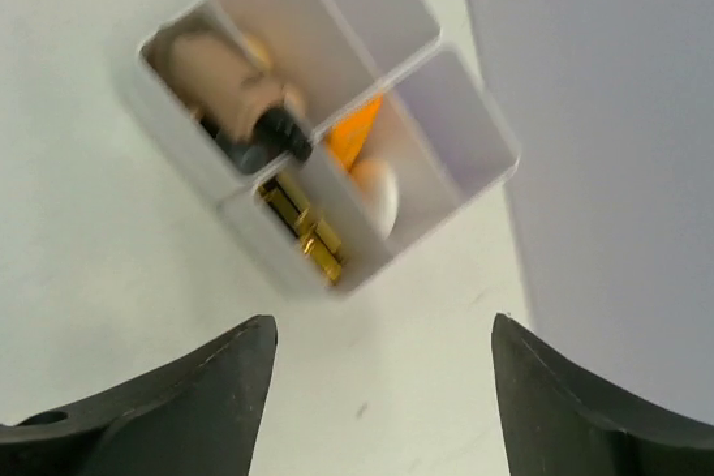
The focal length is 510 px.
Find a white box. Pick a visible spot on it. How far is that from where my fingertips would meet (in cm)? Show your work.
Where the fingertips would meet: at (382, 329), depth ~ 14.9 cm
White box: at (349, 33), depth ~ 30.9 cm
Forward = object depth - fingertip depth = 30.9 - 14.9 = 16.0 cm
Right of the fingertips ~ -2.7 cm
Down from the fingertips ~ -16.2 cm
Straight-line distance = sqrt(forward**2 + right**2 + down**2) = sqrt(16.0**2 + (-2.7)**2 + (-16.2)**2) = 22.9 cm
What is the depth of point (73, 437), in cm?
6.2
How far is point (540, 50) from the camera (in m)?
0.482
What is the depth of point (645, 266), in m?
0.441
